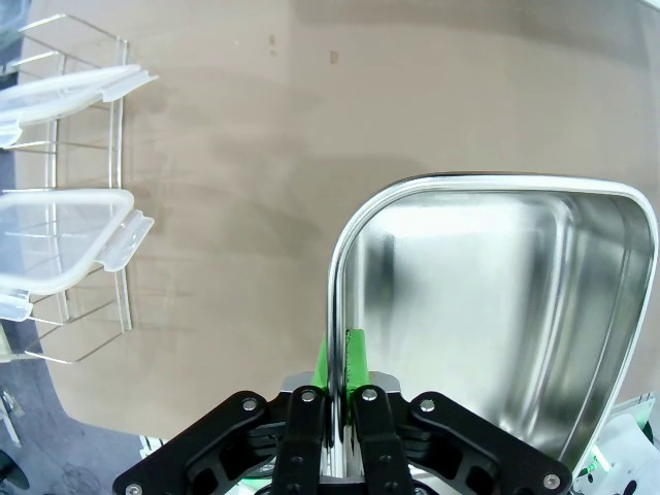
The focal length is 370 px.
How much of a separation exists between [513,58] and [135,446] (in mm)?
1841

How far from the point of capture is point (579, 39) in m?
0.295

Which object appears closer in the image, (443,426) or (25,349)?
(443,426)

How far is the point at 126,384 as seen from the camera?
1.205 feet

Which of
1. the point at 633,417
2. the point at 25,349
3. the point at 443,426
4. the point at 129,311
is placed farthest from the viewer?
the point at 25,349

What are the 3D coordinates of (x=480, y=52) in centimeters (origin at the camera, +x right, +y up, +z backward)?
(14.2, 18.8, -30.2)

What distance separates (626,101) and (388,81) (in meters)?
0.288

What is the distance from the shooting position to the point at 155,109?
312mm

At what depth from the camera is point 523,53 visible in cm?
30.1

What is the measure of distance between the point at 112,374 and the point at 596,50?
0.664 metres

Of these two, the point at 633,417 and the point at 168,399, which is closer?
the point at 168,399

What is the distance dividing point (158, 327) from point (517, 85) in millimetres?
435

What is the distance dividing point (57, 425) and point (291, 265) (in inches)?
74.01

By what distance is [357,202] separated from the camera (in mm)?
330

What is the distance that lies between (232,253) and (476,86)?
0.912ft

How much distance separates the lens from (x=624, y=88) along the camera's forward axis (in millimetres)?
304

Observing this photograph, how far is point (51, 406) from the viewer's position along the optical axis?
52.31 inches

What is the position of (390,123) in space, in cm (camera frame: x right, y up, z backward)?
(5.2, 11.2, -31.7)

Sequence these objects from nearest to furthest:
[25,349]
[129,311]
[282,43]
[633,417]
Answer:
[282,43] → [129,311] → [633,417] → [25,349]

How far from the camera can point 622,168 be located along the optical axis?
322 mm

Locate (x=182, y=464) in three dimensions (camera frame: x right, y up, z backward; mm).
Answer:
(-36, -52, -75)

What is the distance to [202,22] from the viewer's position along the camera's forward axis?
29.6 centimetres

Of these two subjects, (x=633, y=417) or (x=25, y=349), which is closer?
(x=633, y=417)
